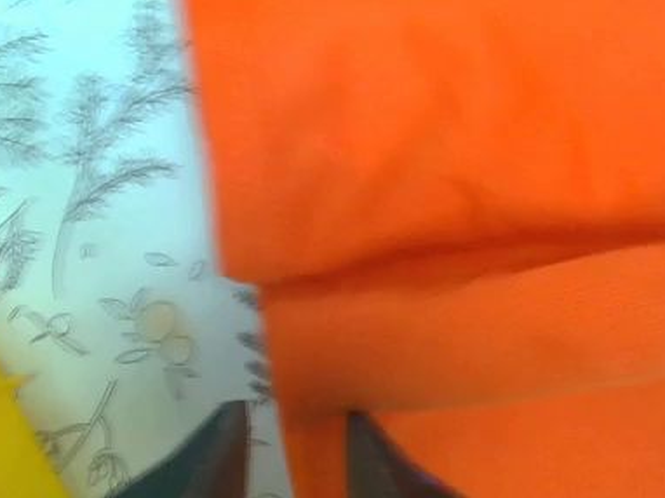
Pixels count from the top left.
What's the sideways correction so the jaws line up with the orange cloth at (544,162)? right 5.9cm
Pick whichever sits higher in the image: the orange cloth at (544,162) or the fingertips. the orange cloth at (544,162)
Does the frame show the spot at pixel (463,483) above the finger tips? no
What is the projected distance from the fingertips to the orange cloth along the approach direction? ~5.4cm
